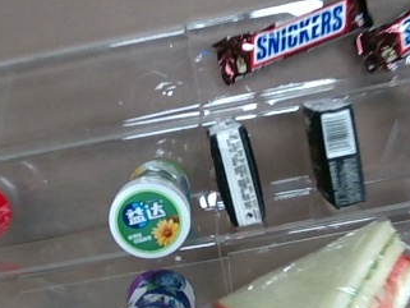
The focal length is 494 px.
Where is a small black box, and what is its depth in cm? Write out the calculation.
Location: (235, 174)
Edge pixels: (226, 126), (247, 225)
Apparent size = sqrt((247 - 226)^2 + (225 - 126)^2) = 101 px
Real size: about 7.6 cm
Depth = focal length * real size / apparent size = 494 * 7.6 / 101 = 37.2 cm
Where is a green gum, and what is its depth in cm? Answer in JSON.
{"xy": [148, 217], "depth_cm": 33.3}
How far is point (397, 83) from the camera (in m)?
0.422
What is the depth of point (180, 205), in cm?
33.1
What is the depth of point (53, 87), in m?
0.483
